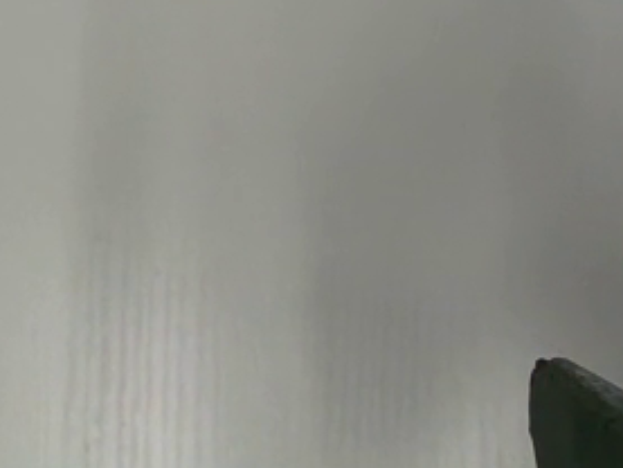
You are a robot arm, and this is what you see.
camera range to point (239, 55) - 24.9 centimeters.
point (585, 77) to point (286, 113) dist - 7.2 centimeters.
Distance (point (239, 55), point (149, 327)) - 7.5 centimeters.
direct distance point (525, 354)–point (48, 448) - 13.4 centimeters.
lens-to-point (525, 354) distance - 22.1 centimeters.
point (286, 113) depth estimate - 24.4 centimeters.
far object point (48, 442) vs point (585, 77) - Point (48, 442).
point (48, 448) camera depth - 26.7 centimeters.
